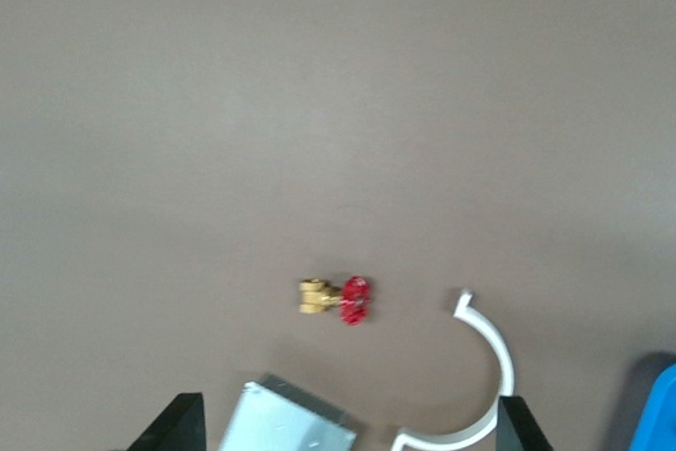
How far are the tips of the gripper jaws from the grey metal box at [286, 440]?
A. 42 centimeters
B. 88 centimeters
-> A.
Is the separation between the red-handled brass valve at [337, 299] and the tool tip below 20 centimeters?
A. No
B. Yes
-> A.
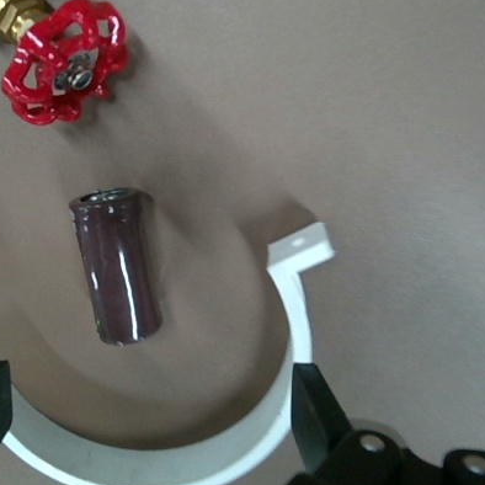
How far are the tips of the gripper jaws from the electrolytic capacitor?
-> 5 centimeters
Is the separation between the red-handled brass valve and the tool tip below 20 centimeters?
A. Yes
B. No
-> A.
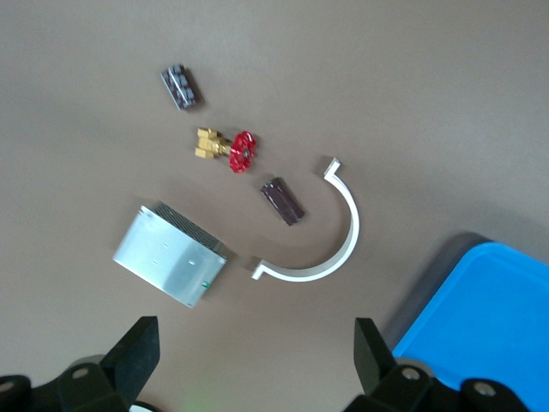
How far are the tips of the gripper jaws from the brown capacitor at [281, 201]?
A. 13 centimeters
B. 6 centimeters
C. 27 centimeters
D. 3 centimeters
-> C.
Is the separation between the dark capacitor at [182, 87] and the tool tip below 70 centimeters?
A. Yes
B. No
-> A.
